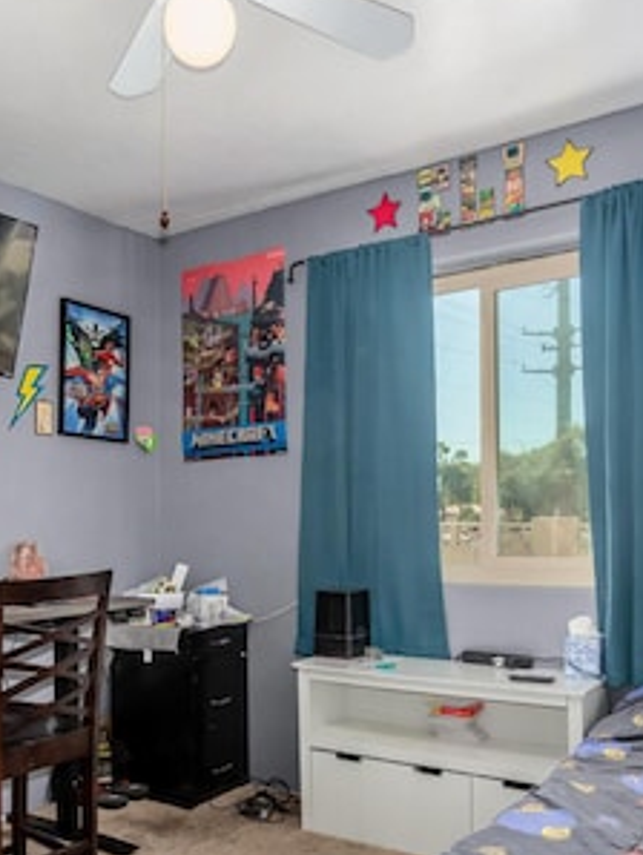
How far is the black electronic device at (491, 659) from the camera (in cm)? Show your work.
Endpoints: (457, 655), (534, 663)
Physical size ≈ 29.6 cm
Size in pixels = √((534 - 457)² + (663 - 655)²) = 77 px
Focal length ≈ 860 px
Depth = focal length × physical size / size in pixels = 860 × 29.6 / 77 = 330.6 cm
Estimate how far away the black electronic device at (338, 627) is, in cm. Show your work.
Endpoints: (341, 588), (341, 658)
Physical size ≈ 28.2 cm
Size in pixels = 658 - 588 = 70 px
Depth = focal length × physical size / size in pixels = 860 × 28.2 / 70 = 346.5 cm
